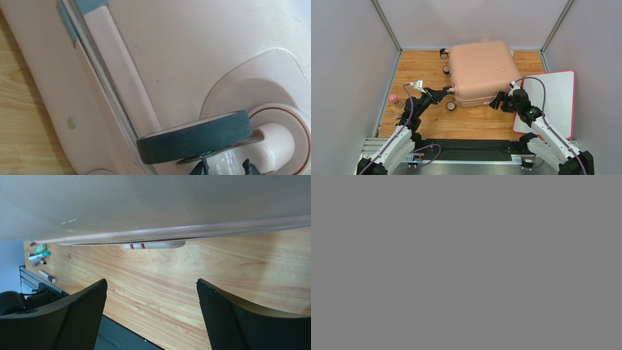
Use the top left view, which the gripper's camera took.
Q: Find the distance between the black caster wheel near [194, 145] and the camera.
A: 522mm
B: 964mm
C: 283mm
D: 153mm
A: D
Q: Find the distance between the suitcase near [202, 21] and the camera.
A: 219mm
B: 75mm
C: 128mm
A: A
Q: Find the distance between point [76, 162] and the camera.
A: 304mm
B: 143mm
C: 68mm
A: A
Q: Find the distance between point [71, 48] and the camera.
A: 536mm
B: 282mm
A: B
